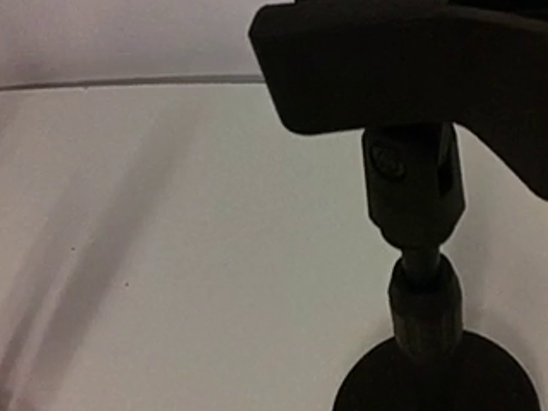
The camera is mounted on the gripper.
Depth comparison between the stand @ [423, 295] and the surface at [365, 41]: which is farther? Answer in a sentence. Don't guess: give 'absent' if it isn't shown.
When the stand @ [423, 295] and the surface at [365, 41] are compared by camera distance, the farther is the stand @ [423, 295].
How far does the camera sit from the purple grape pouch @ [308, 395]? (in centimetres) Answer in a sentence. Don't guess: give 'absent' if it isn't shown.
absent
